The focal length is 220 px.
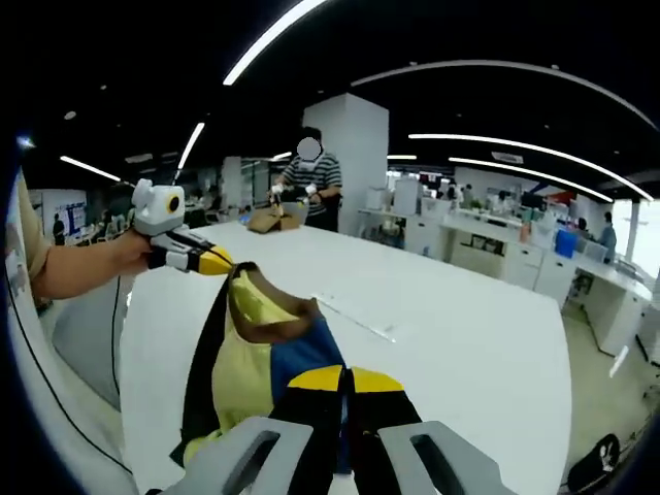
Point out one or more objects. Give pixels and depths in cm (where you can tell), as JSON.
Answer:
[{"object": "strip", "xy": [356, 318], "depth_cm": 52.1}, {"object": "striped shirt", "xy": [326, 169]}, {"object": "garment", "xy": [248, 351], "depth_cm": 14.1}, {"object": "cardboard box", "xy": [270, 219], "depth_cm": 140.3}]

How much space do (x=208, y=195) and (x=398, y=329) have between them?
211.09 inches

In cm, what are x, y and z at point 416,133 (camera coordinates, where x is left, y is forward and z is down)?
(-171.7, 412.8, -295.2)

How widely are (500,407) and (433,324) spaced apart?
0.277m

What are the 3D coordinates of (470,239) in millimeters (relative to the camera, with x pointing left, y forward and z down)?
(-2718, 3973, -487)

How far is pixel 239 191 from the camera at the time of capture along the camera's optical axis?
4.978 m

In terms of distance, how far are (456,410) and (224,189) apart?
587.7 cm

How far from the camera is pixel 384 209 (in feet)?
8.468

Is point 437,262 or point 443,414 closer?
point 443,414

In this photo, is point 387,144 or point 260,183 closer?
point 387,144

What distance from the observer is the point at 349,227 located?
2.894 metres

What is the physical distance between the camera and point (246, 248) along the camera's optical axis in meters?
1.040

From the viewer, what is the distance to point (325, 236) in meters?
1.272

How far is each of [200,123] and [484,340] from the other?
17.019 ft

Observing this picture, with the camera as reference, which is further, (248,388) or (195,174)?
(195,174)

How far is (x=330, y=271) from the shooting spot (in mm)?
786

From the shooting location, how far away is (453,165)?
5009 mm

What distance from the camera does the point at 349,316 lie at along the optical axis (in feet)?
1.730
